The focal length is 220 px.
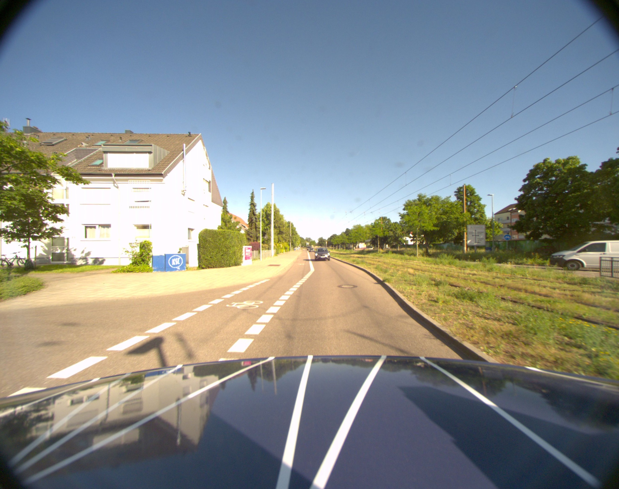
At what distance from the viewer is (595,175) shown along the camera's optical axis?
20097 millimetres

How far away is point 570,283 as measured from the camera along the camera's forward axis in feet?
33.9

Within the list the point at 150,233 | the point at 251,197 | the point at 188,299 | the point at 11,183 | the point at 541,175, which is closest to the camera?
the point at 188,299

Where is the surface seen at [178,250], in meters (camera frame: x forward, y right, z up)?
(18.30, -11.10, -0.30)

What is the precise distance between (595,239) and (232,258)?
105 ft

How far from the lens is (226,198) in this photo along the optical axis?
3979cm

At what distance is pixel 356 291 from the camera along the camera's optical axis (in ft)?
29.5

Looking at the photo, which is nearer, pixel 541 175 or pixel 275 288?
pixel 275 288

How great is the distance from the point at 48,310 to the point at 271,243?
3603 centimetres

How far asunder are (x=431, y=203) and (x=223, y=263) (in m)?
31.6

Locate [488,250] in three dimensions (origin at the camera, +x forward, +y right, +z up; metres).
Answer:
(30.46, 24.97, -0.48)

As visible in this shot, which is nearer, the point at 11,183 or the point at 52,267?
the point at 11,183

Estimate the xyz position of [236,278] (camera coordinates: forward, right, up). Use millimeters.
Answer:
(11998, -4124, -1737)

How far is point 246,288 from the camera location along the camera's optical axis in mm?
9439

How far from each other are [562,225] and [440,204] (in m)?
15.5

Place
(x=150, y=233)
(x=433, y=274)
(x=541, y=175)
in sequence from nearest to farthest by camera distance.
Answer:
(x=433, y=274) < (x=150, y=233) < (x=541, y=175)

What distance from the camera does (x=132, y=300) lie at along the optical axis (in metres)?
7.49

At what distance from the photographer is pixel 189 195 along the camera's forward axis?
65.7ft

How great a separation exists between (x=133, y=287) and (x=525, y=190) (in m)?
35.5

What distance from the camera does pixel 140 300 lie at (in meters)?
7.31

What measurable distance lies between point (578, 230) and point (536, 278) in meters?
17.1

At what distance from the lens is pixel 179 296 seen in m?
8.02
